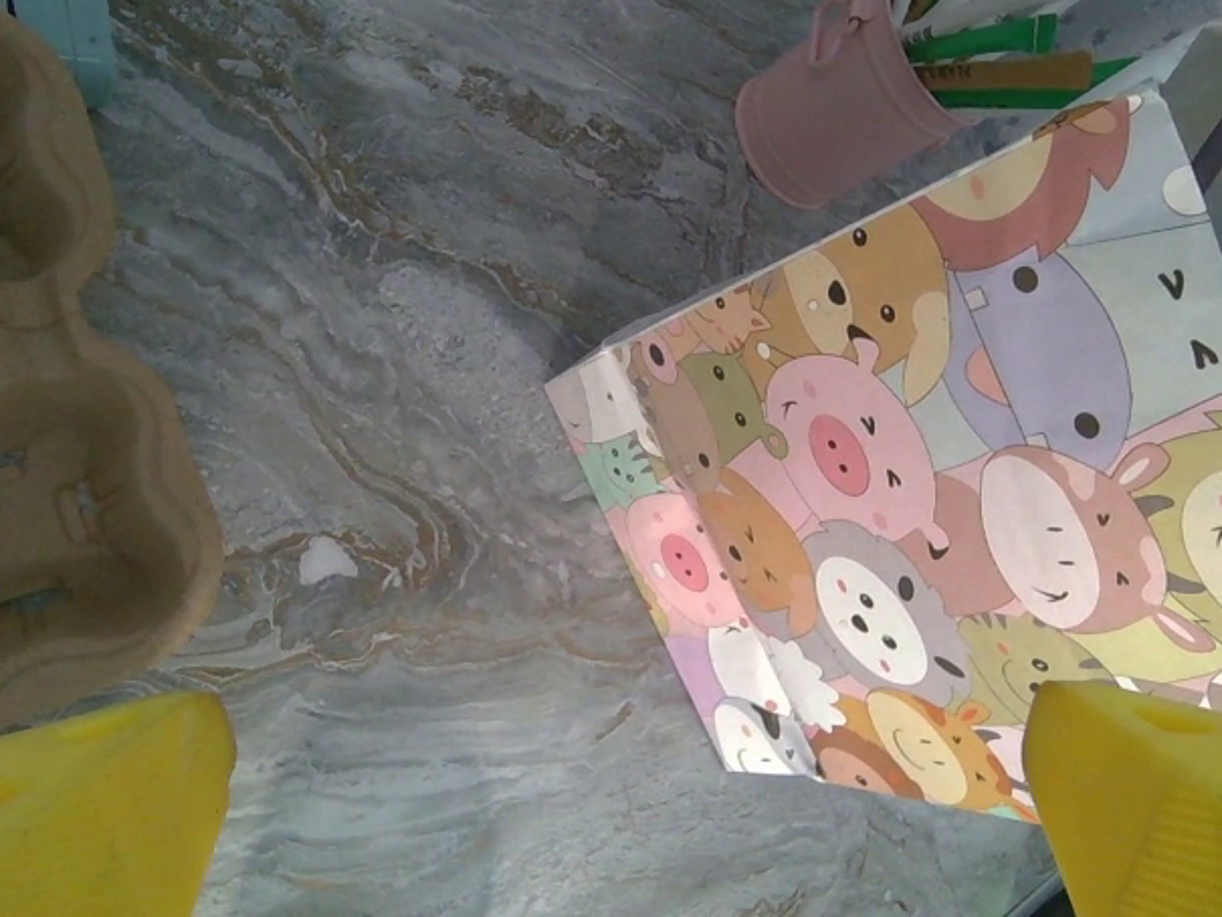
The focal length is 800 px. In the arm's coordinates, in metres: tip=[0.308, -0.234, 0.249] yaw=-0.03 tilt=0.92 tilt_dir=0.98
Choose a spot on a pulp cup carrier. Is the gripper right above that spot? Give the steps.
Pulp cup carrier: at (37, 394)
Going straight down, the gripper lands at: (246, 688)
Gap right in the picture ~ -0.076 m
Gap up in the picture ~ 0.085 m
Picture right, in the arm's axes = (cos(yaw), sin(yaw)) = (cos(-0.03), sin(-0.03)) = (1.000, -0.030)
Picture up, in the arm's axes = (-sin(yaw), cos(yaw)) = (0.030, 1.000)
Move = gap right * picture right + gap up * picture up = -0.076 * (1.000, -0.030) + 0.085 * (0.030, 1.000) = (-0.073, 0.087) m
New position = tip + move = (0.308, -0.234) + (-0.073, 0.087) = (0.235, -0.147) m
Distance to move = sqrt((-0.073)**2 + 0.087**2) = 0.114 m
Lined up (within 0.02 m)? 0.114 >= 0.02, so no
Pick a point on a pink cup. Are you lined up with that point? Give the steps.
Pink cup: at (845, 99)
Going straight down, the gripper lands at: (246, 688)
Gap right in the picture ~ 0.248 m
Gap up in the picture ~ 0.304 m
Picture right, in the arm's axes = (cos(yaw), sin(yaw)) = (cos(-0.03), sin(-0.03)) = (1.000, -0.030)
Picture up, in the arm's axes = (-sin(yaw), cos(yaw)) = (0.030, 1.000)
Move = gap right * picture right + gap up * picture up = 0.248 * (1.000, -0.030) + 0.304 * (0.030, 1.000) = (0.257, 0.297) m
New position = tip + move = (0.308, -0.234) + (0.257, 0.297) = (0.565, 0.063) m
Distance to move = sqrt(0.257**2 + 0.297**2) = 0.393 m
Lined up (within 0.02 m)? 0.393 >= 0.02, so no
